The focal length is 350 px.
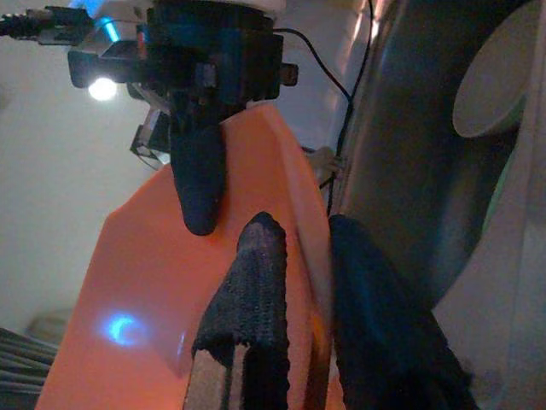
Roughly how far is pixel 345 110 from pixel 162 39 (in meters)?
0.521

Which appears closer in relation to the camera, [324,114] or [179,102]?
[179,102]

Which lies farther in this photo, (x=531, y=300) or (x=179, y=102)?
(x=179, y=102)

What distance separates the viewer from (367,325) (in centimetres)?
6.4

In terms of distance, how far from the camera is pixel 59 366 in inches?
8.23

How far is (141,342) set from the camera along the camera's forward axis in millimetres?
219

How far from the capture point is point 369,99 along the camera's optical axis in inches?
21.00

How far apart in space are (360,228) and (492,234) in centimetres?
8.4

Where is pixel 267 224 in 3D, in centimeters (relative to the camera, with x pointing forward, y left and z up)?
(8.6, 0.2, -0.4)

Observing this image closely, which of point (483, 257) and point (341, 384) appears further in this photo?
point (483, 257)

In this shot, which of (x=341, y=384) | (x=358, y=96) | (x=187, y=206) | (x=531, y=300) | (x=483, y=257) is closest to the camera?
(x=341, y=384)

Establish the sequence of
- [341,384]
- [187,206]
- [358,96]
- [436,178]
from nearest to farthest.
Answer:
[341,384] → [187,206] → [436,178] → [358,96]

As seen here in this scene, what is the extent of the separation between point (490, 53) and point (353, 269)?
484 millimetres

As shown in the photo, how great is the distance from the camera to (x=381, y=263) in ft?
0.238

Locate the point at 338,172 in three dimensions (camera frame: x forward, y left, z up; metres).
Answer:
(0.566, -0.105, 0.058)

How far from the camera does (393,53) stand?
1.703ft

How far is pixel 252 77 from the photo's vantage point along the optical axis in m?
0.158

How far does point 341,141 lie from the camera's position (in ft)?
2.033

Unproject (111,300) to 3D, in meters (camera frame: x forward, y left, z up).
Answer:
(0.228, 0.107, -0.060)

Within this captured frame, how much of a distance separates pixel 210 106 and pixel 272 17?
51 millimetres

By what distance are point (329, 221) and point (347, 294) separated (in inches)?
0.93

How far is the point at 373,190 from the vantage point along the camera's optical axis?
0.502 m

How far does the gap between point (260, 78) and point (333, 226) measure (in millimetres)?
104
